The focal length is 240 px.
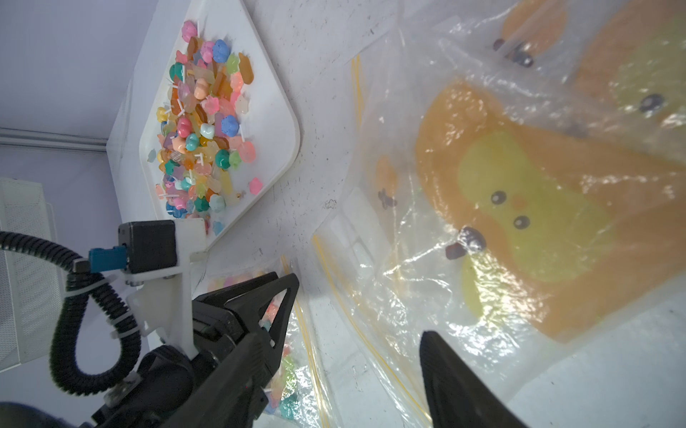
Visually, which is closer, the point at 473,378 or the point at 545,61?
the point at 473,378

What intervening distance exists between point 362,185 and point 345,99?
7.3cm

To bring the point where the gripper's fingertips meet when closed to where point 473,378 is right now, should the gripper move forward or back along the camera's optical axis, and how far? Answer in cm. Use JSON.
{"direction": "back", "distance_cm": 2.6}

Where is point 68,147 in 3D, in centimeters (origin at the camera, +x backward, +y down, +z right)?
(-63.3, -15.1, -71.4)

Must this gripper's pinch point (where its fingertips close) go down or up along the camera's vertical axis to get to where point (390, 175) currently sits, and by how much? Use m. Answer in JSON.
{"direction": "up", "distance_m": 0.071}

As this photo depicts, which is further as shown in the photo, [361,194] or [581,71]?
[361,194]

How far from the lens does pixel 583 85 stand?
12.3cm

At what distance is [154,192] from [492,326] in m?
0.57

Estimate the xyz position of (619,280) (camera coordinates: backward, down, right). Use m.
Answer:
(-0.112, 0.031, 0.131)

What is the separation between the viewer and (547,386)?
147 millimetres

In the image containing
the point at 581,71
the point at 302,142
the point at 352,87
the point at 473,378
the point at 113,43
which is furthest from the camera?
the point at 113,43

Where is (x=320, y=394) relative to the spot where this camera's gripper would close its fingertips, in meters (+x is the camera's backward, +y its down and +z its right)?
(-0.166, 0.138, -0.020)

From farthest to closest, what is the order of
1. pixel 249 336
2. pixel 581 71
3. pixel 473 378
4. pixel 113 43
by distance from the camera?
pixel 113 43, pixel 581 71, pixel 249 336, pixel 473 378

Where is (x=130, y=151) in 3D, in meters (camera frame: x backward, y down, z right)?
(-0.556, -0.124, -0.481)

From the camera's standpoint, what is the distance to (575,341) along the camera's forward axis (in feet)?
0.45

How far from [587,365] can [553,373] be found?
1.8 centimetres

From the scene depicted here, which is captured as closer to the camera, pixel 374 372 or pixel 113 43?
pixel 374 372

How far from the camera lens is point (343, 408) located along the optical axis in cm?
24.4

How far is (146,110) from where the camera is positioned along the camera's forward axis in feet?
1.56

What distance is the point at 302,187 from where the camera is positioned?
0.823ft

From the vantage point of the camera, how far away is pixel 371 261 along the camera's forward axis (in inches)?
8.19

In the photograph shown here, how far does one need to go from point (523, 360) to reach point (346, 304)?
0.440 feet

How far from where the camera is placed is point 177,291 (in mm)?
168

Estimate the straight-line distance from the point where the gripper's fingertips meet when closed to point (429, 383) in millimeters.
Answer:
35

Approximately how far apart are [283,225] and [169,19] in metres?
0.39

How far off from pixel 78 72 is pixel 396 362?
76.4 cm

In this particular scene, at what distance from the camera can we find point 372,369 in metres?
0.22
